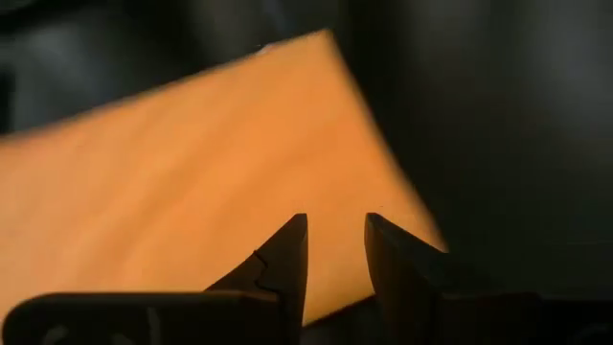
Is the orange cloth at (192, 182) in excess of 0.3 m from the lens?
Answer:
Nope
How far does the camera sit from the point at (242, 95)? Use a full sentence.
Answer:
The scene depth at the point at (242, 95) is 0.221 m.
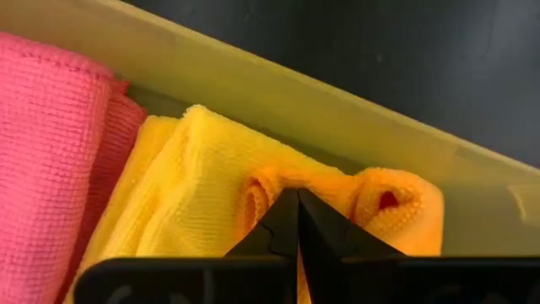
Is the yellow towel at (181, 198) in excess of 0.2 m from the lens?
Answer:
Nope
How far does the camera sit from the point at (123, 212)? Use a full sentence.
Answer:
The scene depth at the point at (123, 212) is 0.105 m.
